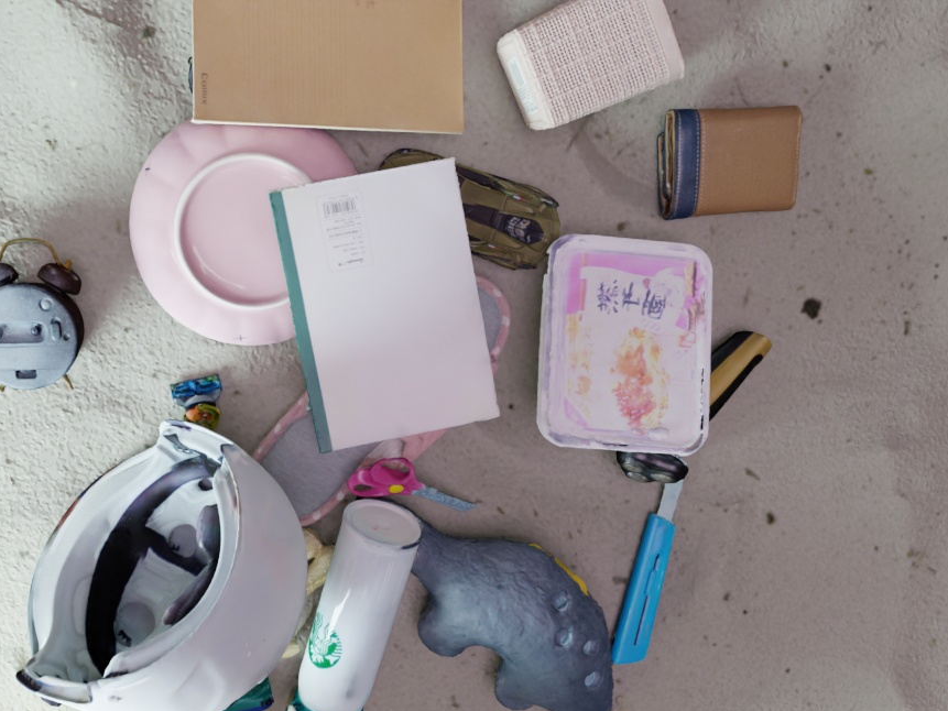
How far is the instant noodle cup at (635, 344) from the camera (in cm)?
82.6
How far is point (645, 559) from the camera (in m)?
0.909
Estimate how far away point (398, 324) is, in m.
0.786
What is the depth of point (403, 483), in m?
0.841
